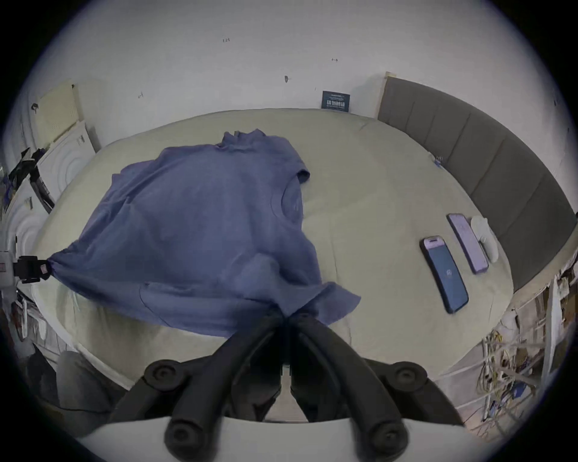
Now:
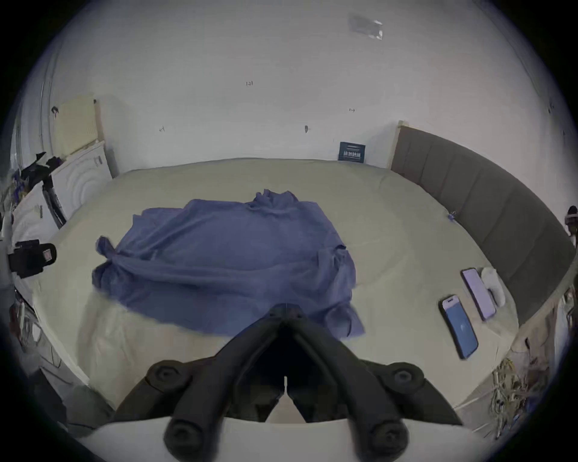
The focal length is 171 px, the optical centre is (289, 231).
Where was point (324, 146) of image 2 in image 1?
[306, 96]
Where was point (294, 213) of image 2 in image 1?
[260, 146]
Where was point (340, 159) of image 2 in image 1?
[323, 107]
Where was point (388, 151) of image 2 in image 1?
[374, 102]
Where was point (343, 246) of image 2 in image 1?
[307, 172]
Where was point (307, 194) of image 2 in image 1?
[280, 134]
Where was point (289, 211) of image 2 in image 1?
[255, 146]
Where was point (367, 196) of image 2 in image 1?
[344, 137]
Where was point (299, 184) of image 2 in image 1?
[274, 127]
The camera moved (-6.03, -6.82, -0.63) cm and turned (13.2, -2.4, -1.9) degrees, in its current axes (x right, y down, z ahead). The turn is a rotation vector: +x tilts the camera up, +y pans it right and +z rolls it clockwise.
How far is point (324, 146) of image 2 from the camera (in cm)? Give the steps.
Same point in image 1: (306, 96)
Lens distortion: too large to triangulate
Depth by eye ≈ 96.9 cm
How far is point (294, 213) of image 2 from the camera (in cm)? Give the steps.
Same point in image 1: (260, 146)
Lens distortion: too large to triangulate
Depth by eye ≈ 43.6 cm
